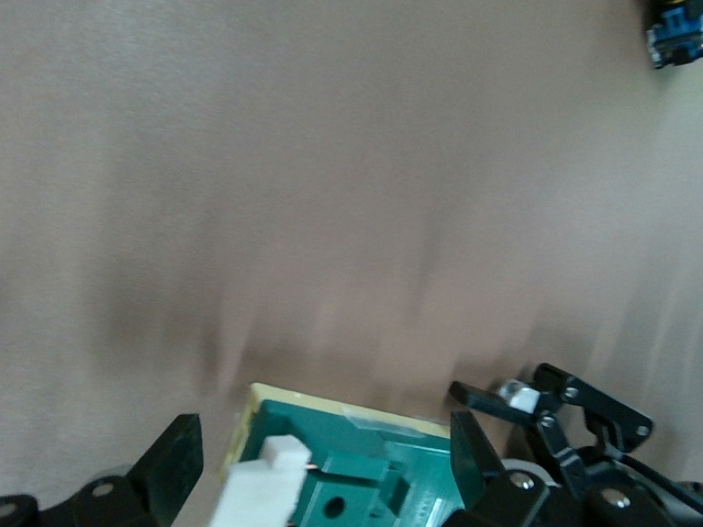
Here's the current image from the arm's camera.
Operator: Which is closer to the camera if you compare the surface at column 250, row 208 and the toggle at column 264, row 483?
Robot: toggle at column 264, row 483
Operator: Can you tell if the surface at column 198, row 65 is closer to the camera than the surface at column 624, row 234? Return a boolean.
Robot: true
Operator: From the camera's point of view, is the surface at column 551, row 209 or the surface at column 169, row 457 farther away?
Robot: surface at column 551, row 209
